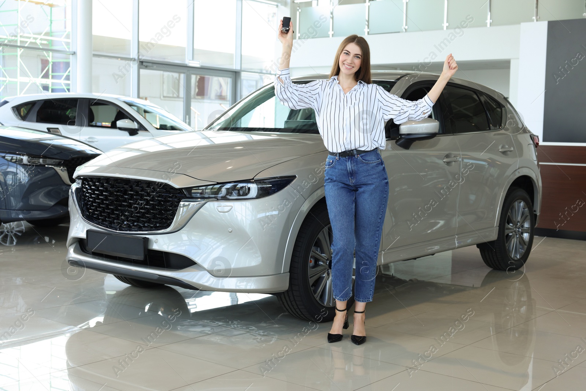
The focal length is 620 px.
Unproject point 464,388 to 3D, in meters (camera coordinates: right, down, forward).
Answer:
(0.74, 0.84, 2.69)

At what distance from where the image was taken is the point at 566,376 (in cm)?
288

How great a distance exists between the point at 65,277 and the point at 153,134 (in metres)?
3.53

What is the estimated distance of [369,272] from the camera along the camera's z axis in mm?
3334

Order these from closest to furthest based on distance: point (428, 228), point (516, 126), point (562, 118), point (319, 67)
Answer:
1. point (428, 228)
2. point (516, 126)
3. point (562, 118)
4. point (319, 67)

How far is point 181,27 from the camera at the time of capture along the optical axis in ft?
55.3

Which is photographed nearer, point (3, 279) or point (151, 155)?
point (151, 155)

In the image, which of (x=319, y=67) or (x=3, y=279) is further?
(x=319, y=67)

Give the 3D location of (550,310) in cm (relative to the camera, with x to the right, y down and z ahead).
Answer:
(171, 76, 411)

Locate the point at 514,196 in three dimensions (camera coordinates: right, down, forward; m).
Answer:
(1.81, 0.01, 5.05)

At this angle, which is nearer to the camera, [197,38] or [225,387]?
[225,387]

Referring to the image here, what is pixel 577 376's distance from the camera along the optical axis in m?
2.88

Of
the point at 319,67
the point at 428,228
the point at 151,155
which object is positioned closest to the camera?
the point at 151,155

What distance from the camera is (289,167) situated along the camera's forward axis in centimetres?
324

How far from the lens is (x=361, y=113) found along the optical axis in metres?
3.15

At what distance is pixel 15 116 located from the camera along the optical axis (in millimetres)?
7219

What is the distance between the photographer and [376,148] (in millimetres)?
3203

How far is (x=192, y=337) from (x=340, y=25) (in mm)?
13037

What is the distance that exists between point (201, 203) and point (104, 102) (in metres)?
5.30

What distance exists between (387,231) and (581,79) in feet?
18.4

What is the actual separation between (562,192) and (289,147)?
4991mm

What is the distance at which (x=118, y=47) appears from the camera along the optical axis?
15.2m

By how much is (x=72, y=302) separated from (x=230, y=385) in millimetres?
1715
